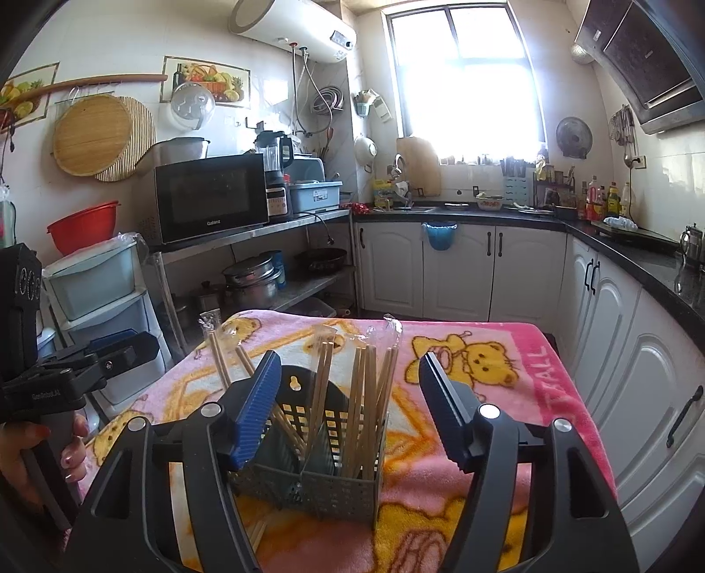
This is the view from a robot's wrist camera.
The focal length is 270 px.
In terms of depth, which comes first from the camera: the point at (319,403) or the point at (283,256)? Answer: point at (319,403)
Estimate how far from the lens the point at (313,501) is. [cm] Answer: 19.7
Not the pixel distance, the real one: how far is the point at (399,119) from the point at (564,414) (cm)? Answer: 213.7
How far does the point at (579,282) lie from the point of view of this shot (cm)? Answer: 85.5
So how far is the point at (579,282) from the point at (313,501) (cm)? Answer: 124.4
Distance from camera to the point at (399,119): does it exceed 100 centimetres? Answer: Yes
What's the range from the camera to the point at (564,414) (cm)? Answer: 27.7
